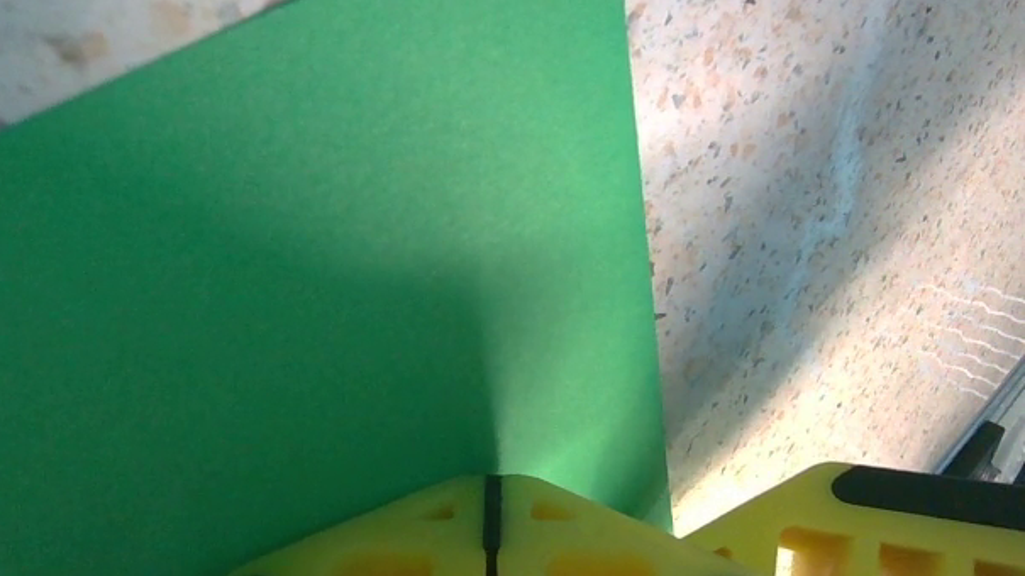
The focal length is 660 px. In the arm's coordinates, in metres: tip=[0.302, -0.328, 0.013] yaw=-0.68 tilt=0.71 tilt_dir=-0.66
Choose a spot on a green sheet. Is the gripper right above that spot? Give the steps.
Green sheet: at (310, 271)
Where the gripper would land: (482, 501)
Error right in the image ≈ -0.021 m
Error up in the image ≈ 0.043 m
Image right, in the arm's axes = (cos(yaw), sin(yaw)) = (cos(-0.68), sin(-0.68)) = (0.778, -0.629)
Image up, in the arm's axes = (-sin(yaw), cos(yaw)) = (0.629, 0.778)
Move = error right × image right + error up × image up = -0.021 × (0.778, -0.629) + 0.043 × (0.629, 0.778) = (0.011, 0.047) m
New position = tip + move = (0.302, -0.328) + (0.011, 0.047) = (0.313, -0.281) m
Length of the move = √(0.011² + 0.047²) = 0.048 m
Lined up (within 0.02 m)? 0.048 ≥ 0.02, so no
